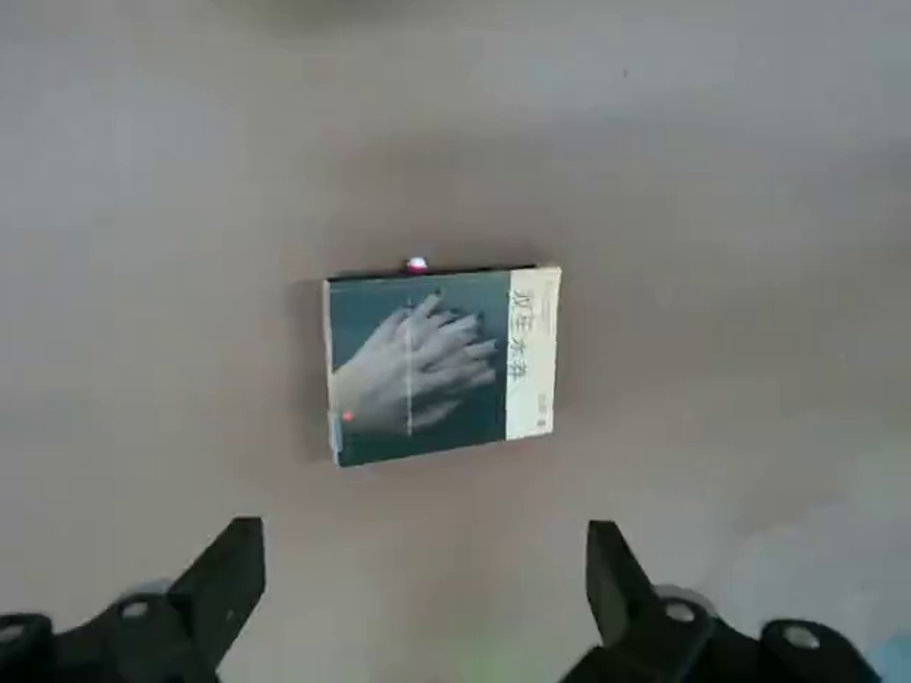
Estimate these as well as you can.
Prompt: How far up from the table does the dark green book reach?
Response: It stands 3.3 centimeters high.

